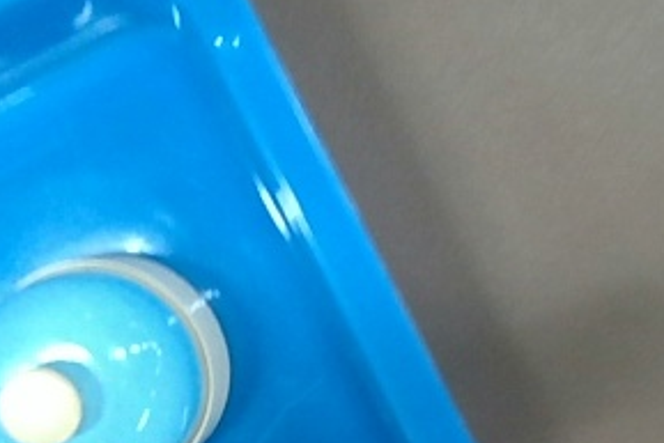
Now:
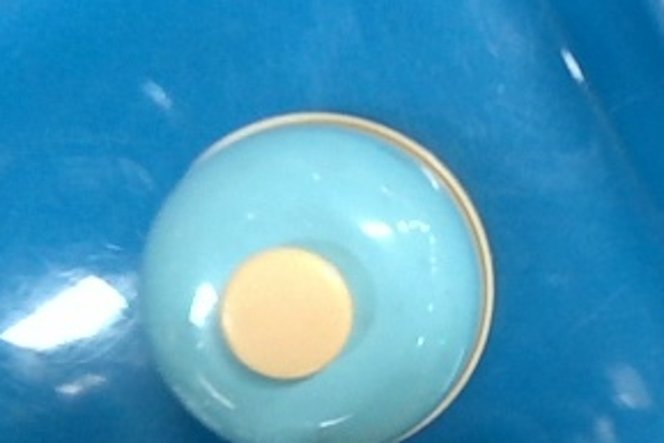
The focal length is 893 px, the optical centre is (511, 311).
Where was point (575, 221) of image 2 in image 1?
[283, 330]
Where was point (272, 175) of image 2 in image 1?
[40, 315]
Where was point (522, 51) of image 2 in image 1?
[243, 213]
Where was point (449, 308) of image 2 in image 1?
[160, 402]
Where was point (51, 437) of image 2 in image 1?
out of view
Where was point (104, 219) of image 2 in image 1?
out of view
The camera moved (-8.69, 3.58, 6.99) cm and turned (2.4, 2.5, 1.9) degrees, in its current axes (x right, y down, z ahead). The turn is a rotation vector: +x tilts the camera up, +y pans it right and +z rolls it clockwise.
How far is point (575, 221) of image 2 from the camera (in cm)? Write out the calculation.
Same point in image 1: (283, 330)
Lens distortion: small
With the camera's turn undone = (283, 330) rotated by (-2.4, -2.5, -1.9) degrees = (242, 376)
Disparity in x = 242 - 575 = -333 px
Pixels from centre = 242 - 511 = -269 px
Depth = (focal length * move right - pixels from centre * move ahead) / disparity = (893 * (-8.69) - (-269) * 6.99) / (-333) = (-7760.17 - (-1880.31)) / (-333) = -5879.86 / (-333) = 17.7 cm
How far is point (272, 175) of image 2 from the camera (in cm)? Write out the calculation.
Same point in image 1: (40, 315)
Lens distortion: small
With the camera's turn undone = (40, 315) rotated by (-2.4, -2.5, -1.9) degrees = (-11, 370)
Disparity in x = -11 - 272 = -283 px
Pixels from centre = -11 - 511 = -522 px
Depth = (focal length * move right - pixels from centre * move ahead) / disparity = (893 * (-8.69) - (-522) * 6.99) / (-283) = (-7760.17 - (-3648.78)) / (-283) = -4111.39 / (-283) = 14.5 cm
